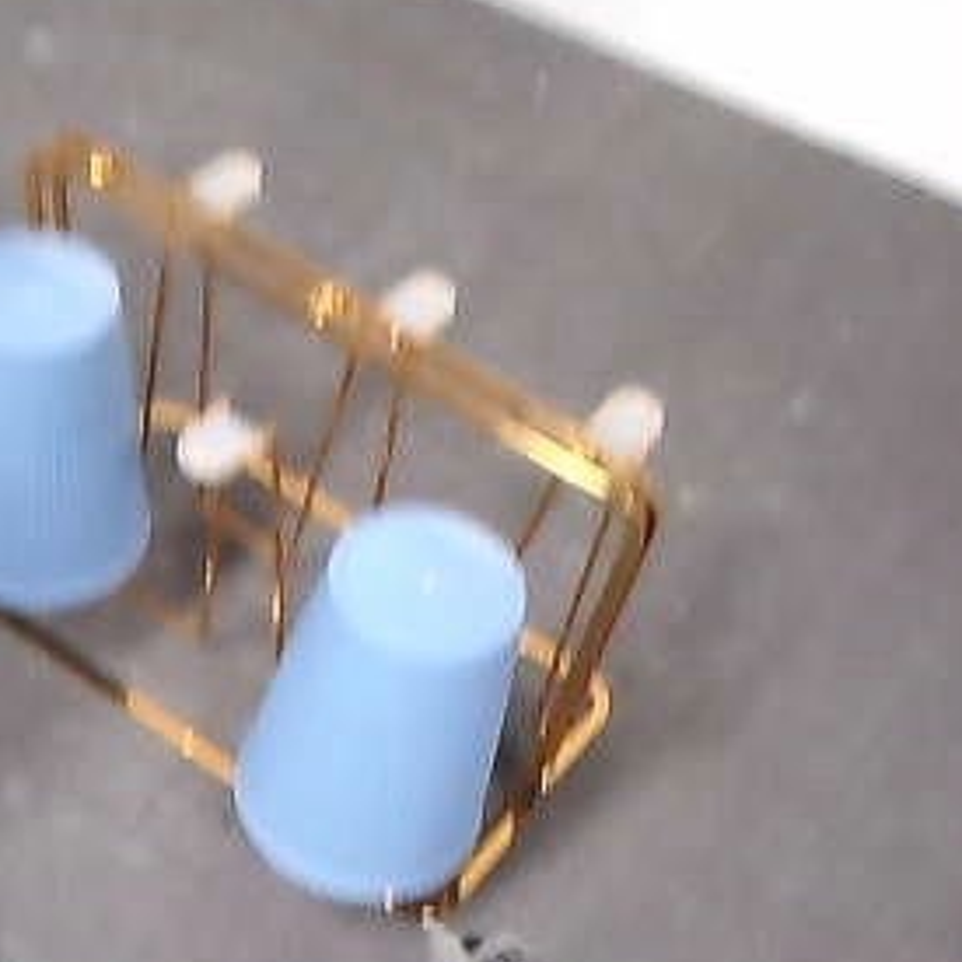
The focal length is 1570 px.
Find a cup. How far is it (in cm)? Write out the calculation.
Position in the image: (36, 505)
Edges: (34, 229), (34, 610)
Apparent size = 610 − 229 = 381 px
True size ≈ 12.8 cm
Distance = focal length × true size ÷ apparent size = 1570 × 12.8 ÷ 381 = 52.7 cm
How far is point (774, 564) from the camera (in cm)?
63.6
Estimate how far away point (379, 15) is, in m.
0.832
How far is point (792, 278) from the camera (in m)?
0.738
